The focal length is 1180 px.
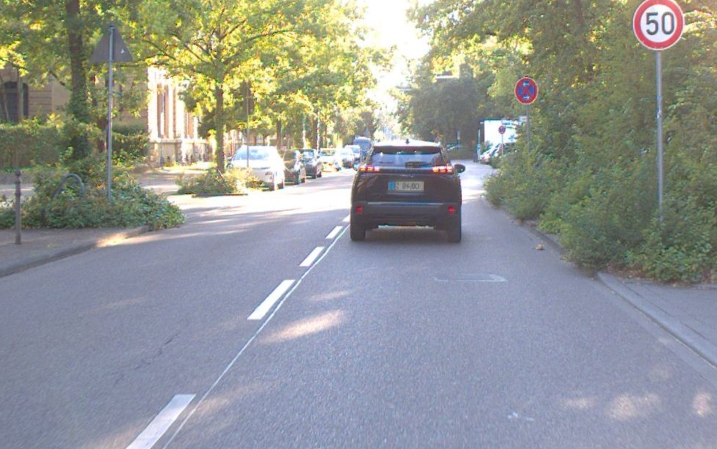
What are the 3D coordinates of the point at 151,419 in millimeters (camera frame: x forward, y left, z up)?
(6573, 1113, -998)

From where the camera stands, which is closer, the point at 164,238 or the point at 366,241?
the point at 366,241

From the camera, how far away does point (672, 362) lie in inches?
324

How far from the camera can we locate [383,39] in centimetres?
7793

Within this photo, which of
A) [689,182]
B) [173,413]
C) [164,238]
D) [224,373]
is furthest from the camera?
[164,238]

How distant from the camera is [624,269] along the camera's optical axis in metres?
13.5

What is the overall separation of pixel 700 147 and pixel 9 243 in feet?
34.3

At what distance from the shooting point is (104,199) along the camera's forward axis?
21955 mm

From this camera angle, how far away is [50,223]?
21.1m

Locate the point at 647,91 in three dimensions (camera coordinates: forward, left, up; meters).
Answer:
(20.79, -5.18, 2.25)

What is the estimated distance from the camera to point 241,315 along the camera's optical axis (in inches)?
413

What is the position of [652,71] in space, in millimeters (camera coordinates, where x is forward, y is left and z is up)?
(20460, -5187, 2560)

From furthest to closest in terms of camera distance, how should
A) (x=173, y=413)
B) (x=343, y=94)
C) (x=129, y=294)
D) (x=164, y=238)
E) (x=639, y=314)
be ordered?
(x=343, y=94) > (x=164, y=238) > (x=129, y=294) > (x=639, y=314) > (x=173, y=413)

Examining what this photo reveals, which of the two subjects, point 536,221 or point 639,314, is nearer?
point 639,314

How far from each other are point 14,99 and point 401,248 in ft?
213

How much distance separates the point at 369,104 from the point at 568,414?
223 feet

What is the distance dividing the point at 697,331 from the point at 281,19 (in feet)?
110

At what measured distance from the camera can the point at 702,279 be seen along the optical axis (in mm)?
12356

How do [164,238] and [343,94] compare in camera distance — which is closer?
[164,238]

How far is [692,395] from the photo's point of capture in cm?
715

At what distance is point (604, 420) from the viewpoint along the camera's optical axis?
6659mm

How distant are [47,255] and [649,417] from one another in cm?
1113

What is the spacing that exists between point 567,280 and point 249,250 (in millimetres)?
5652
